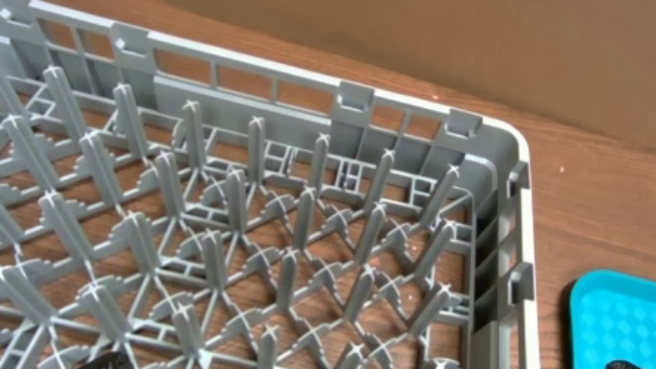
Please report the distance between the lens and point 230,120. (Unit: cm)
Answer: 46.0 cm.
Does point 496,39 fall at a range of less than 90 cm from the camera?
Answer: Yes.
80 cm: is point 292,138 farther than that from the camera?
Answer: No.
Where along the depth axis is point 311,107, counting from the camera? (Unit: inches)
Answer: 20.2 in.
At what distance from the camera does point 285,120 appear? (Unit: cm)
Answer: 44.2 cm.
